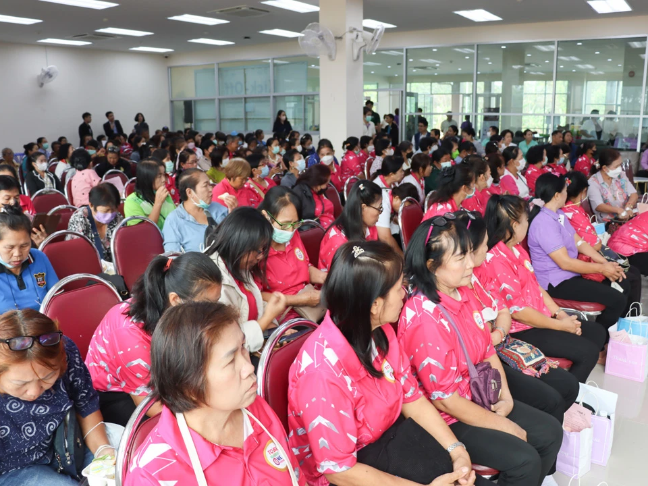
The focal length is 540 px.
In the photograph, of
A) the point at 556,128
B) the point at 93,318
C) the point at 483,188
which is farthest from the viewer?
the point at 556,128

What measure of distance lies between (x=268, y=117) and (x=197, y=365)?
1307cm

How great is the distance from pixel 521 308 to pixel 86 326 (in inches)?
80.0

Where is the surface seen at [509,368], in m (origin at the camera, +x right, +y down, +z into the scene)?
(0.82, 0.55, 2.36)

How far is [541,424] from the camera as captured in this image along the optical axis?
6.57 ft

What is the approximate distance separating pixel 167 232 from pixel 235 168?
48.2 inches

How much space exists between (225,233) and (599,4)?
8.42m

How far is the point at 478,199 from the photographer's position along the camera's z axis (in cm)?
503

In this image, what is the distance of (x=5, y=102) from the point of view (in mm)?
12540

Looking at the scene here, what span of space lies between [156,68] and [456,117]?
28.5ft

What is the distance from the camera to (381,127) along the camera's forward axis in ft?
36.7

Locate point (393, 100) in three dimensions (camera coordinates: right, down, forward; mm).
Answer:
(1596, -3241, 12330)

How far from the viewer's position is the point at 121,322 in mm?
1753

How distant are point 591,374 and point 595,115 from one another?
838 centimetres

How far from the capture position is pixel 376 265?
1560 millimetres

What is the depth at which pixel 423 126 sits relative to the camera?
34.4ft

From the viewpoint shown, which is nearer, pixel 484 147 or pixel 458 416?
pixel 458 416

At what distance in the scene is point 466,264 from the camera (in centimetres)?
202

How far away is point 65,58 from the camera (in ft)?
44.3

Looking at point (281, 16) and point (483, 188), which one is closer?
point (483, 188)

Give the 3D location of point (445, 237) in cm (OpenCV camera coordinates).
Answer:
(46, -2, 203)

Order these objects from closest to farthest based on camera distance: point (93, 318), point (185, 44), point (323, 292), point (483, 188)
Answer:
1. point (323, 292)
2. point (93, 318)
3. point (483, 188)
4. point (185, 44)

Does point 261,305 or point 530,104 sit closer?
point 261,305
